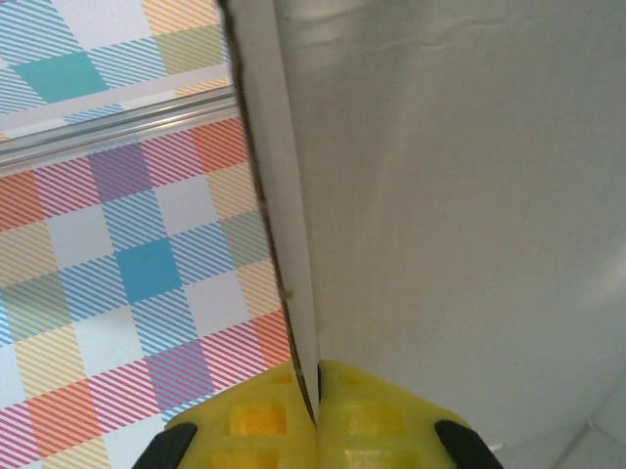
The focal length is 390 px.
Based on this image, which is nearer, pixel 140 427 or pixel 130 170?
pixel 140 427

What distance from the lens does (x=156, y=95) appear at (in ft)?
2.052

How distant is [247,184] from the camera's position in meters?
0.672

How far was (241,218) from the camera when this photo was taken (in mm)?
660

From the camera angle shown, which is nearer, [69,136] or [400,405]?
[400,405]

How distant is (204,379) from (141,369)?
99 millimetres

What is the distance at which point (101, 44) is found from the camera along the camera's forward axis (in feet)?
1.599

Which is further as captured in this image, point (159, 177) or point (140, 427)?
point (159, 177)

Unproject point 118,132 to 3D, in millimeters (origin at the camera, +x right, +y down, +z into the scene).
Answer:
(-318, -174, 641)

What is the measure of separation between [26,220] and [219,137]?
0.339 m

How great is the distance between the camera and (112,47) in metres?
0.499

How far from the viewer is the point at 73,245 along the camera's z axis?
0.617m

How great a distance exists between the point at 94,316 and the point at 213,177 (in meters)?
0.294

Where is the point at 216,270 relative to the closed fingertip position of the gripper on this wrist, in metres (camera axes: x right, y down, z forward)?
(-0.154, 0.022, 0.546)

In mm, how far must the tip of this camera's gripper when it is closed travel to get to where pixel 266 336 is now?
556

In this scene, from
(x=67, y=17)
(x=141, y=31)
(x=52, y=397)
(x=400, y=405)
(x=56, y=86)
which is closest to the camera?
(x=400, y=405)

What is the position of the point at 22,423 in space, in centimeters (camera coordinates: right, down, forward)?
(-42.3, 27.8, 56.5)

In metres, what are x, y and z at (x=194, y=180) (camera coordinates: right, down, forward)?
(-0.197, -0.096, 0.661)

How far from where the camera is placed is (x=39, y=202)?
622 mm

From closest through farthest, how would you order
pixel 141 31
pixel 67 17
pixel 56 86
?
pixel 67 17 < pixel 141 31 < pixel 56 86

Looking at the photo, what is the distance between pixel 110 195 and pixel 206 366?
12.80 inches

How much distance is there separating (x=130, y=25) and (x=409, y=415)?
556 mm

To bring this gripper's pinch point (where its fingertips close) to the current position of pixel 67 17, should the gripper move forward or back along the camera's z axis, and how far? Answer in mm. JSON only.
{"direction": "forward", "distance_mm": 342}

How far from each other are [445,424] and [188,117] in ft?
2.262

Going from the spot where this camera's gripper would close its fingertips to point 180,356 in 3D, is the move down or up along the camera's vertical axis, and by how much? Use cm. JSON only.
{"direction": "down", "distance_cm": 15.6}

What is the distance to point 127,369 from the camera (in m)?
0.594

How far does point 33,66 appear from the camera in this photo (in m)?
0.488
